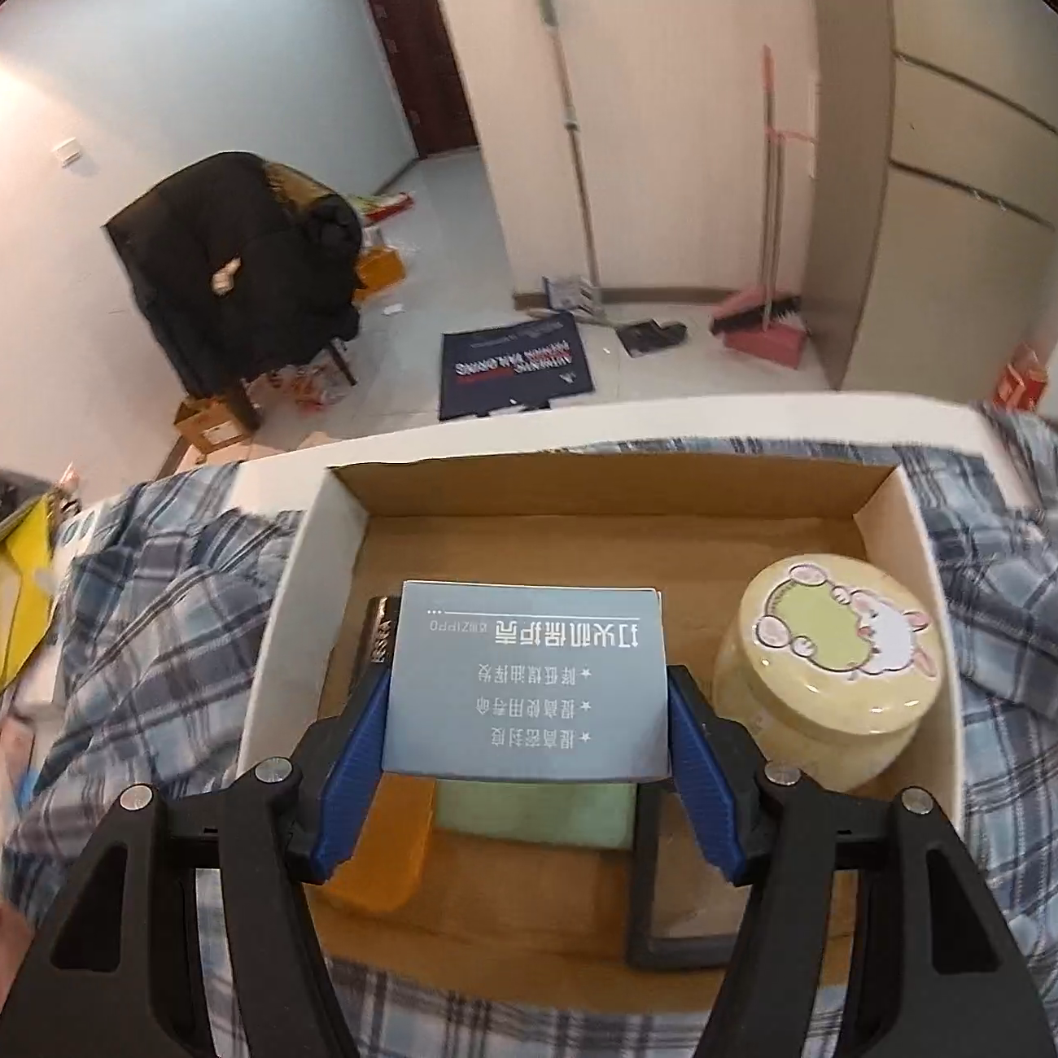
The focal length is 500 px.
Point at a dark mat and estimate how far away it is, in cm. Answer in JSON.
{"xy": [514, 364], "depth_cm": 139.7}
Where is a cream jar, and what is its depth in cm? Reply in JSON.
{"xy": [831, 669], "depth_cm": 11.1}
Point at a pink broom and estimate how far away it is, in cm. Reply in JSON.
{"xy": [766, 327], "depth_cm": 120.5}
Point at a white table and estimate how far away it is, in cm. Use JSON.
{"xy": [607, 417], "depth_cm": 25.6}
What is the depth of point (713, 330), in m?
1.246
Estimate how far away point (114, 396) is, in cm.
121.9
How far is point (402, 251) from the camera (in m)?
2.065
